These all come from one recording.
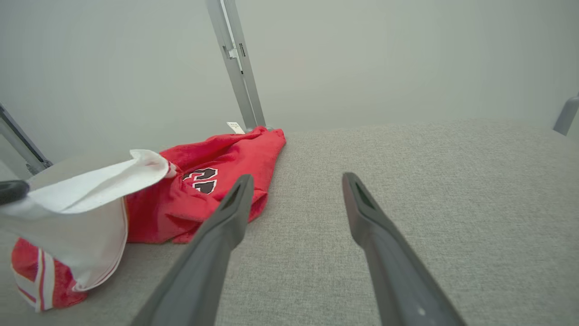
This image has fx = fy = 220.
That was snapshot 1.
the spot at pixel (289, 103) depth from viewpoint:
71.2cm
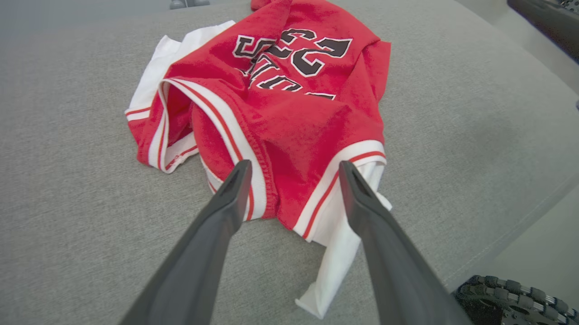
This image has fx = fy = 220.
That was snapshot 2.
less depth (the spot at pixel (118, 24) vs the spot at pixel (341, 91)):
the spot at pixel (341, 91)
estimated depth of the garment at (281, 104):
17.2cm
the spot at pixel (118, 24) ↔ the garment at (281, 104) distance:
29.7cm
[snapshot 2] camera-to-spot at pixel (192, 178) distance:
19.1cm
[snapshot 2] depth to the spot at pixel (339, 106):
17.1cm
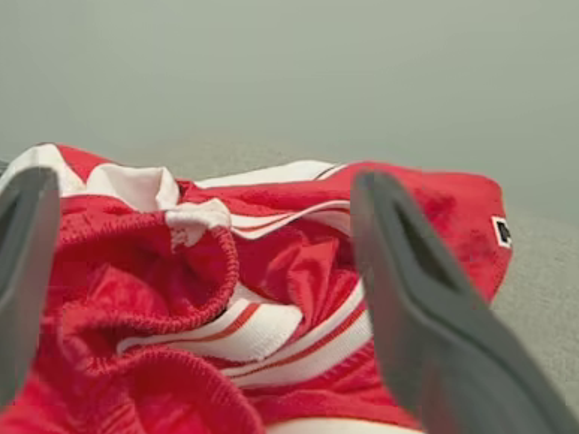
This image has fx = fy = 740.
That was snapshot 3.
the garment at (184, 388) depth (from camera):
23.8cm
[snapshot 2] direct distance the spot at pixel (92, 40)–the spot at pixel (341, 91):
32.2cm
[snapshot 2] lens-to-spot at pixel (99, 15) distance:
52.8cm
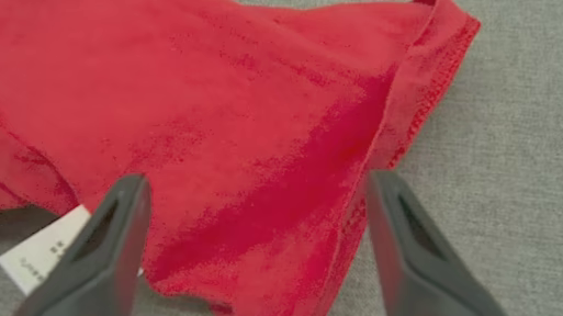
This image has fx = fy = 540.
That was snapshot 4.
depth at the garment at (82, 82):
17.3cm
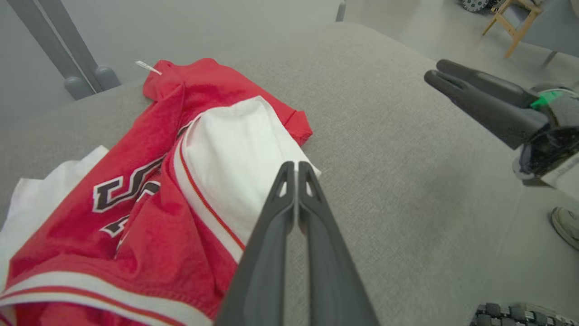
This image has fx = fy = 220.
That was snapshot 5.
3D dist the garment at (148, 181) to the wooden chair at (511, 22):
197.7cm
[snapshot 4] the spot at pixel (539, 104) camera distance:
20.4cm
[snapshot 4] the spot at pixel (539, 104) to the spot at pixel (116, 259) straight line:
17.3cm
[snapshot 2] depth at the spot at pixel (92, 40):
27.3cm
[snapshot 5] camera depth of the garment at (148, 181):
18.0cm
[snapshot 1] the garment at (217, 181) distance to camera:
27.0cm
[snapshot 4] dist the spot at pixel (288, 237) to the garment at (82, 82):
8.4cm
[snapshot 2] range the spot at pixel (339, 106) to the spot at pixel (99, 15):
69.8cm
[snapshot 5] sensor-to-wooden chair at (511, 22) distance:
123.8cm
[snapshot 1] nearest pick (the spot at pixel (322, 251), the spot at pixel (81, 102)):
the spot at pixel (322, 251)
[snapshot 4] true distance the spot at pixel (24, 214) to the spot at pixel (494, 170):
16.3cm
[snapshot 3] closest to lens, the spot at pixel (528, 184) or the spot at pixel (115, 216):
the spot at pixel (115, 216)
